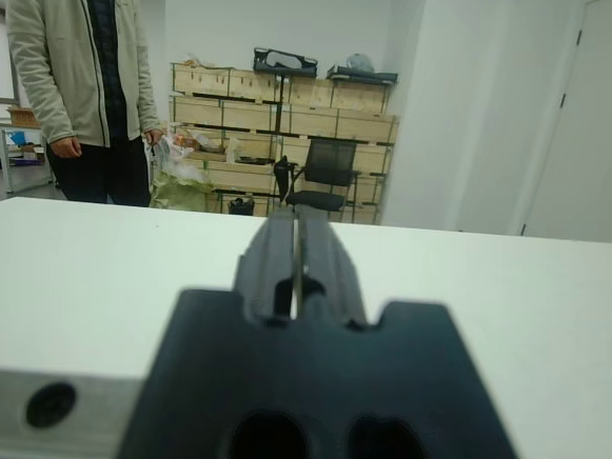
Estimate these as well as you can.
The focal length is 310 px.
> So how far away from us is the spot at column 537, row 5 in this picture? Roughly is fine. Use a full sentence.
In camera coordinates, the spot at column 537, row 5 has a depth of 7ft.
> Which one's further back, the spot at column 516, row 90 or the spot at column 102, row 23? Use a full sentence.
Of the spot at column 516, row 90 and the spot at column 102, row 23, the one farther from the camera is the spot at column 516, row 90.
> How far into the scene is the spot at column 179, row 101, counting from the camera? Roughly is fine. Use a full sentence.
The camera sees the spot at column 179, row 101 at a depth of 9ft.
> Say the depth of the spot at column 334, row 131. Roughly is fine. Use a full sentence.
Seen from the camera, the spot at column 334, row 131 lies at a depth of 9ft.
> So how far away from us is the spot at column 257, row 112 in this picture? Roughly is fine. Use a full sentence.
The range from the camera to the spot at column 257, row 112 is 9ft.
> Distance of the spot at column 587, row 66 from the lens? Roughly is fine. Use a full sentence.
Along the camera's viewing axis, the spot at column 587, row 66 is 7ft out.
